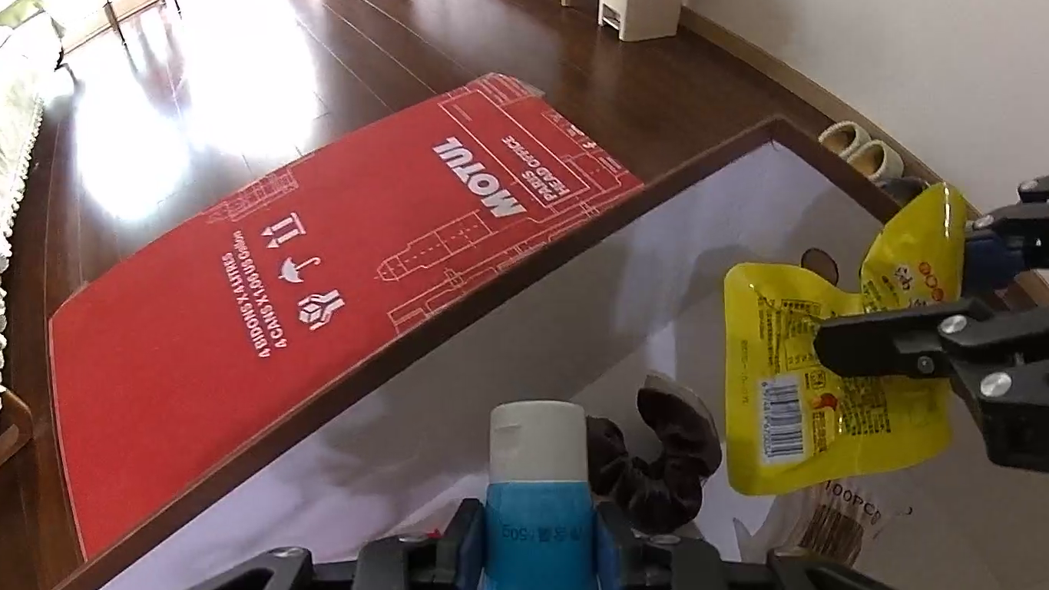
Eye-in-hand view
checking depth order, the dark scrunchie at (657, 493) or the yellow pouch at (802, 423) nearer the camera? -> Pretty sure it's the yellow pouch.
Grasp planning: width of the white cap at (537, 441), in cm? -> My estimate is 2.6 centimeters.
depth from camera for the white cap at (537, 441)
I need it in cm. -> It's roughly 14.8 centimeters from the lens.
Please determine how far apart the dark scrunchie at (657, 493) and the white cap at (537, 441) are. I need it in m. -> It's about 0.089 meters.
